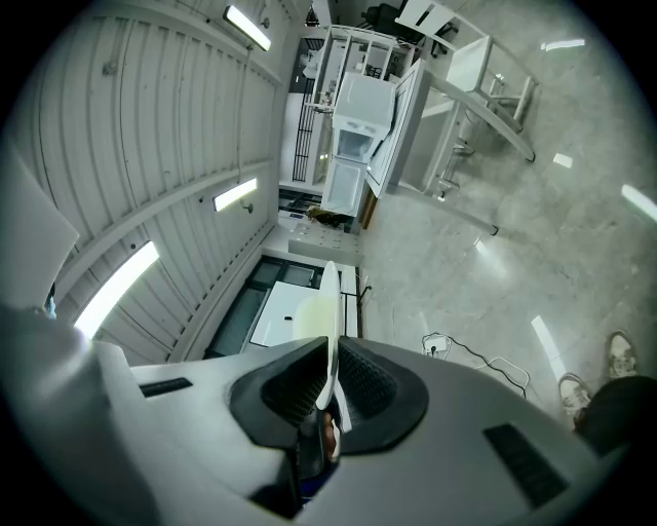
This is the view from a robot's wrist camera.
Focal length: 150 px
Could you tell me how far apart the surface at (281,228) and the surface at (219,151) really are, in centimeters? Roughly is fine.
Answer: 296 centimeters.
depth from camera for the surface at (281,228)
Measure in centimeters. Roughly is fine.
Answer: 469 centimeters.
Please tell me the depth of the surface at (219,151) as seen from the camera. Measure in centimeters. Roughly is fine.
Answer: 183 centimeters.
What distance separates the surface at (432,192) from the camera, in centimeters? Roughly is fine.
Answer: 61 centimeters.
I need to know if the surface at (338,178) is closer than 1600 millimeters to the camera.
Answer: Yep.
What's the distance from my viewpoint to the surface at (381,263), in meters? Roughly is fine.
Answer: 2.51 meters.
